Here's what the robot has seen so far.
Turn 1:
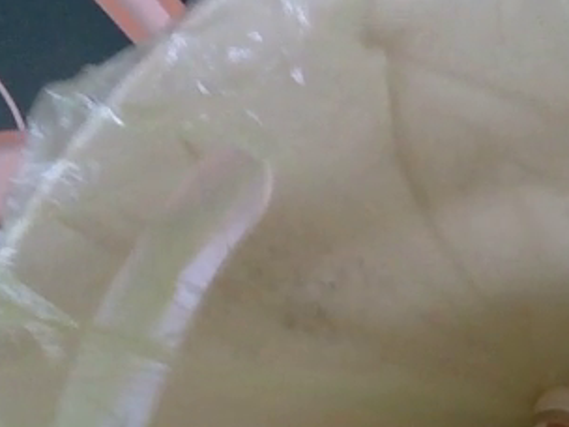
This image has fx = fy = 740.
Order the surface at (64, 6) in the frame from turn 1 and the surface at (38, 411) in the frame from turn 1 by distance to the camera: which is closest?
surface at (38, 411) in the frame from turn 1
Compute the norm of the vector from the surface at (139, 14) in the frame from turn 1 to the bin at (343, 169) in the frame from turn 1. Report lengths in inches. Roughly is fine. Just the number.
9
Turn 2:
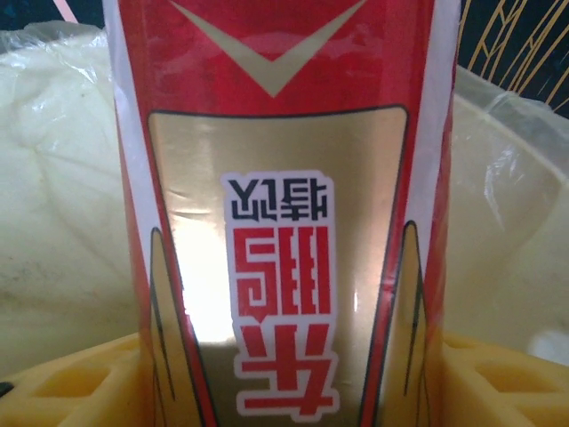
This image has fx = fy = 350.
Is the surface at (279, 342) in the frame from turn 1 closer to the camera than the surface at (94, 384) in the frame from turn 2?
nope
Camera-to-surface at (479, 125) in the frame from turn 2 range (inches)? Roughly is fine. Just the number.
4
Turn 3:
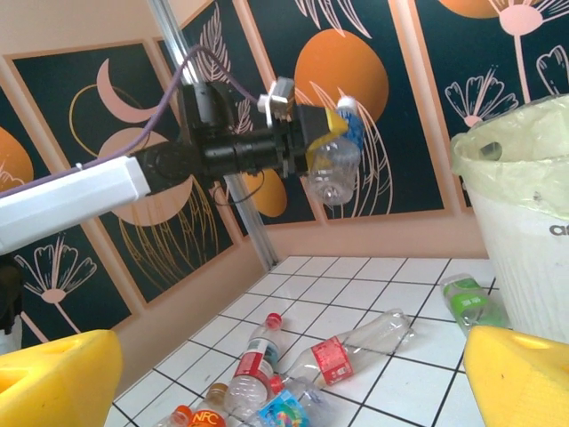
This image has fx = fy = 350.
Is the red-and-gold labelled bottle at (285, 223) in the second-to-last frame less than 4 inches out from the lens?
yep
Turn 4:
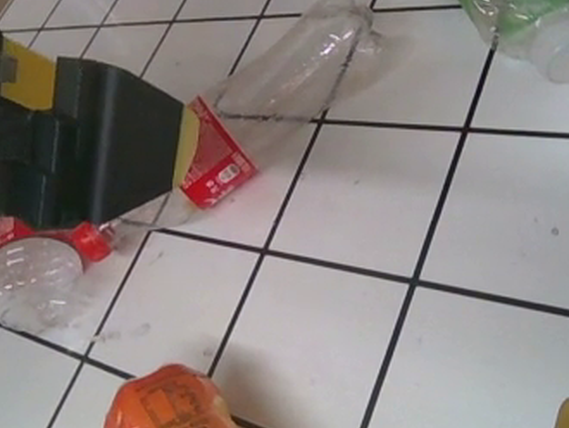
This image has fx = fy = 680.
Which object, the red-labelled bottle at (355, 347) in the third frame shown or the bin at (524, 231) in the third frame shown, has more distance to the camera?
red-labelled bottle
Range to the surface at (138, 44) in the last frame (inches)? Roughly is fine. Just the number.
24
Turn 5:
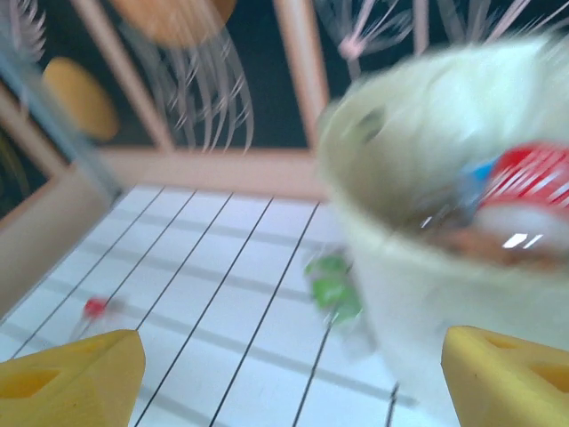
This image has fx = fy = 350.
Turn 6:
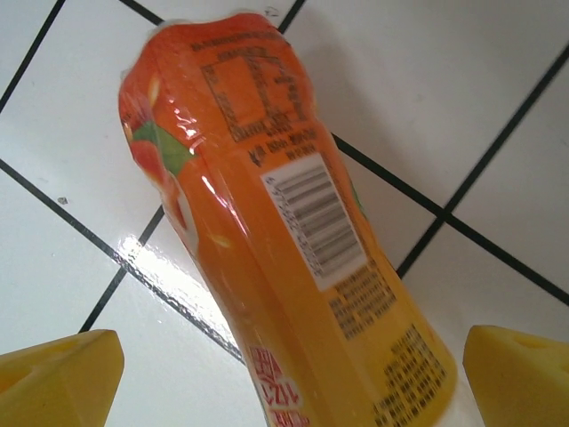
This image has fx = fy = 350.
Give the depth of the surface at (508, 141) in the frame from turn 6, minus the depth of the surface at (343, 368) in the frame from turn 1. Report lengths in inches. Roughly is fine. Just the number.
-4
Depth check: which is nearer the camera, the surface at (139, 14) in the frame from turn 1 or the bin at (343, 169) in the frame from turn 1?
bin at (343, 169) in the frame from turn 1
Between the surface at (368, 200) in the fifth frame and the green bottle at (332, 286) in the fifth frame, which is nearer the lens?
surface at (368, 200) in the fifth frame
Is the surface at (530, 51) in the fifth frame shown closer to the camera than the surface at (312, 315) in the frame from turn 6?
nope
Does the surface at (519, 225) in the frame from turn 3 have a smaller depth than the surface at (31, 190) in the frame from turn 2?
nope
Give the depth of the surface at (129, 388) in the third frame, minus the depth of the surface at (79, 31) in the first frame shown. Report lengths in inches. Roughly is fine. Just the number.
14
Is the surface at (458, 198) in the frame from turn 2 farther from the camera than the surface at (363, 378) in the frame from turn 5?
nope
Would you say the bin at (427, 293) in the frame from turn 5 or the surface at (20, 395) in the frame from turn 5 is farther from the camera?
bin at (427, 293) in the frame from turn 5
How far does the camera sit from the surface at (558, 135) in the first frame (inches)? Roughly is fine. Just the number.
8
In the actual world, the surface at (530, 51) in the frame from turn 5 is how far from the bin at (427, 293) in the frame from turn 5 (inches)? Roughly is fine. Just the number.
10
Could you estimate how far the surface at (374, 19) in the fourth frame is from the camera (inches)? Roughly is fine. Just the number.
19
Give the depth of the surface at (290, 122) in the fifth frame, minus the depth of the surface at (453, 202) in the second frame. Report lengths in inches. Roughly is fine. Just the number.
18
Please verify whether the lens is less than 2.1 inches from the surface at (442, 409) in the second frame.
nope
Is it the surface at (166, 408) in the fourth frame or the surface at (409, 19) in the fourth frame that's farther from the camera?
surface at (409, 19) in the fourth frame
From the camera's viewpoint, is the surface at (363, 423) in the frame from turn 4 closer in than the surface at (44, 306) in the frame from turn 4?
yep
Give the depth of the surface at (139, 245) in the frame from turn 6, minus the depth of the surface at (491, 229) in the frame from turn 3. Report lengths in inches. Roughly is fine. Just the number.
-9
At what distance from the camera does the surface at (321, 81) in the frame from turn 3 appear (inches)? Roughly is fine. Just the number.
30
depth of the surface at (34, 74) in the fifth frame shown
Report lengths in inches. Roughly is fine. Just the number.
28
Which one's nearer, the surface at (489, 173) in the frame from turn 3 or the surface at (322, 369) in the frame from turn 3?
surface at (489, 173) in the frame from turn 3
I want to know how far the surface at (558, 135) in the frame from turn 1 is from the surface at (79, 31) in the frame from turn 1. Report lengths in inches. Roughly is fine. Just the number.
11
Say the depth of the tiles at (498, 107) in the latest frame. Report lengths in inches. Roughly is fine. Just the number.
5
